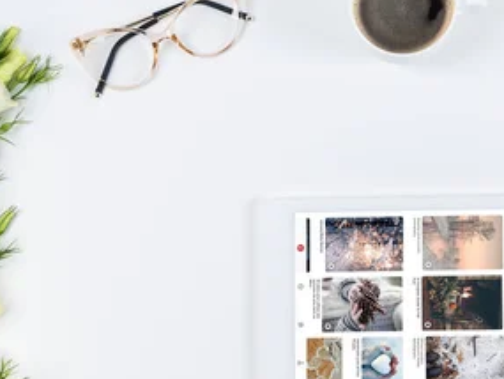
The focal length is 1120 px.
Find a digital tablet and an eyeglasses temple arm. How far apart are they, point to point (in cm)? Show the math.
Digital tablet: pixel (409, 301), depth ≈ 85.0 cm
Eyeglasses temple arm: pixel (145, 27), depth ≈ 86.2 cm
Difference across the image ≈ 29.2 cm
Depth difference = 86.2 − 85.0 = 1.2 cm
Straight-line distance = √(difference across the image² + depth difference²) = √(29.2² + 1.2²) = 29.2 cm
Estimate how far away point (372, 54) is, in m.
0.861
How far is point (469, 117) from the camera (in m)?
0.863
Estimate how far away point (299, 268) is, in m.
0.853
